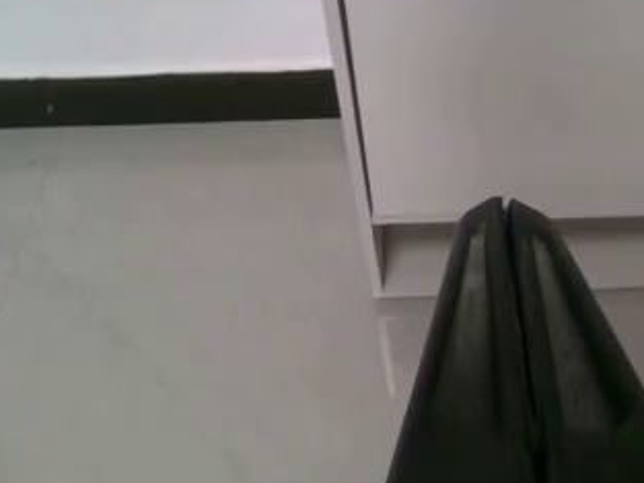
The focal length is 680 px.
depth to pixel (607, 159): 41.5 centimetres
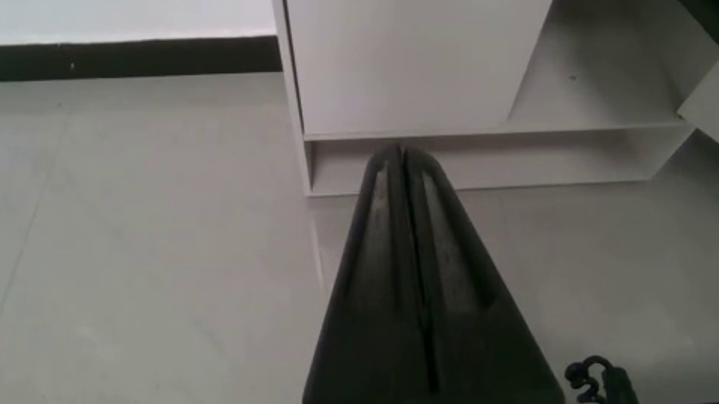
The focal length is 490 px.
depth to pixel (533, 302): 52.3 centimetres
